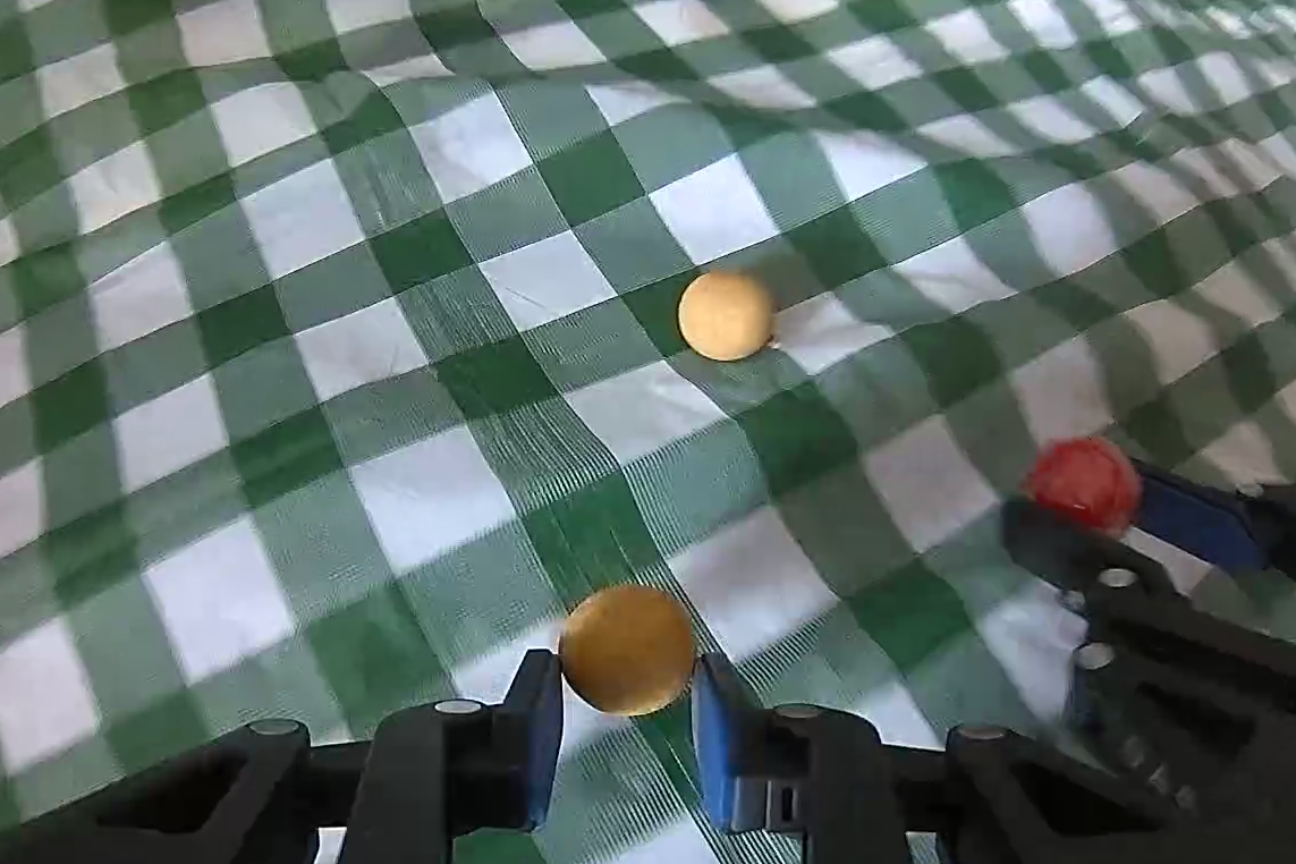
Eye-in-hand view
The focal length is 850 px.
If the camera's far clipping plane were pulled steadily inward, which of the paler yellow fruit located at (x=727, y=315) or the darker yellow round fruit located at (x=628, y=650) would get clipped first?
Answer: The paler yellow fruit
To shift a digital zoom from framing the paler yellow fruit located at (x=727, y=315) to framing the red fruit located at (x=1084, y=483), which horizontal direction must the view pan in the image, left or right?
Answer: Right
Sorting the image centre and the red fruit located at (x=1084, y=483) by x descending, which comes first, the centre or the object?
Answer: The object
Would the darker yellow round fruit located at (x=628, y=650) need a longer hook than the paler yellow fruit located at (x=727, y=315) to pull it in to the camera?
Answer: No
